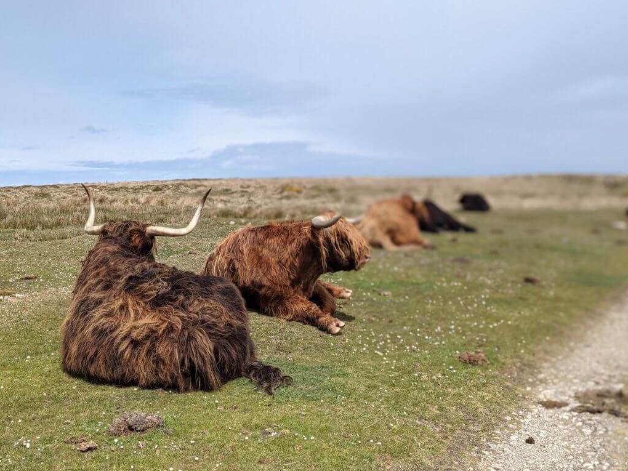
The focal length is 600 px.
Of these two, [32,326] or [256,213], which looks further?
[256,213]

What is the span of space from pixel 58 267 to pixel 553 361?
779 cm

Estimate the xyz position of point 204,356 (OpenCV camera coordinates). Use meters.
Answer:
(-1.14, 1.26, 6.25)

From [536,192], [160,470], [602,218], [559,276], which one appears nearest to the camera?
[160,470]

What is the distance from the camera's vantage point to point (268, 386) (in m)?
6.58

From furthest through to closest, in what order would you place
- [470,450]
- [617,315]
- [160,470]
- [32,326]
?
[617,315] → [32,326] → [470,450] → [160,470]

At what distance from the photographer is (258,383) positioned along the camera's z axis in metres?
6.64

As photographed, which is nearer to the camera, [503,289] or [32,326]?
[32,326]

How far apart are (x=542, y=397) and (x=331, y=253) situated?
3.52m

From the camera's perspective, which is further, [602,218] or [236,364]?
[602,218]

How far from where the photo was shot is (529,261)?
19.3 metres

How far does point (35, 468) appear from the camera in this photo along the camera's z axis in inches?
194

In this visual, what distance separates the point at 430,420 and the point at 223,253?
12.5 ft

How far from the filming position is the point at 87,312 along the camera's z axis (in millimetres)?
6617

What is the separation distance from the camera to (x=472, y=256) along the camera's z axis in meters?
19.2

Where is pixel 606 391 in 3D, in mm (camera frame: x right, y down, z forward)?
(4384, 2342, 9038)

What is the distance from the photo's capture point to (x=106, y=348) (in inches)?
248

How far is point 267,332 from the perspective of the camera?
323 inches

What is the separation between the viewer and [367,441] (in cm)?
584

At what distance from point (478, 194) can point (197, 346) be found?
36136mm

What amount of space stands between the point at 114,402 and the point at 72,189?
3389mm

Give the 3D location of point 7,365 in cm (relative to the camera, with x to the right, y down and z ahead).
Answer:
(-339, 143, 666)

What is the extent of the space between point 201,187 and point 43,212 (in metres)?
2.16
